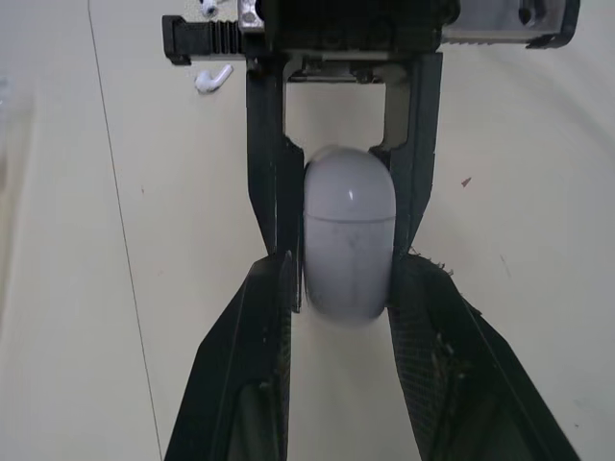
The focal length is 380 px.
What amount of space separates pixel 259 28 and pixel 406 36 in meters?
0.036

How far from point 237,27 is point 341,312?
77 mm

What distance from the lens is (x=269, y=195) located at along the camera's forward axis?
0.102 m

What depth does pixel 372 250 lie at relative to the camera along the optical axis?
0.269 ft

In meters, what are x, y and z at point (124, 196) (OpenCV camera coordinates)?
(-0.146, -0.028, 0.294)

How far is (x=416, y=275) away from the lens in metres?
0.077

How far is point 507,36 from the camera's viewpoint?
93 mm

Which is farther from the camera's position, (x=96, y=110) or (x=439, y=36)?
(x=96, y=110)

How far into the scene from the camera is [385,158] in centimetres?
10.3

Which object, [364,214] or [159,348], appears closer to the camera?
[364,214]

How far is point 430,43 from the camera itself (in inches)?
3.50

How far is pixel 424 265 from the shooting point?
0.263 ft

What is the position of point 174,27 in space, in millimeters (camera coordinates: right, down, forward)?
(-38, -58, 104)

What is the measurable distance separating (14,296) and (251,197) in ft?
1.005

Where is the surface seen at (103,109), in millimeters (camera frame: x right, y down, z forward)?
(-187, -111, 337)

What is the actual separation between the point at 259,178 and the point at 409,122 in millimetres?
43

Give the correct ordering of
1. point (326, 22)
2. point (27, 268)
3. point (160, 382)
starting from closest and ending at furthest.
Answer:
point (326, 22)
point (160, 382)
point (27, 268)

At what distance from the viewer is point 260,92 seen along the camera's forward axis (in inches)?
4.06

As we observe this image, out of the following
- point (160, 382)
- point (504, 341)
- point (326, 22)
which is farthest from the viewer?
point (160, 382)

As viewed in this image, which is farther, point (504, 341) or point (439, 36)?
point (439, 36)

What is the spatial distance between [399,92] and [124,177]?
0.261m

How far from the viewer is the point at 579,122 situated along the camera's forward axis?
0.629ft

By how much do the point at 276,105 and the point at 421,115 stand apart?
3.9 centimetres
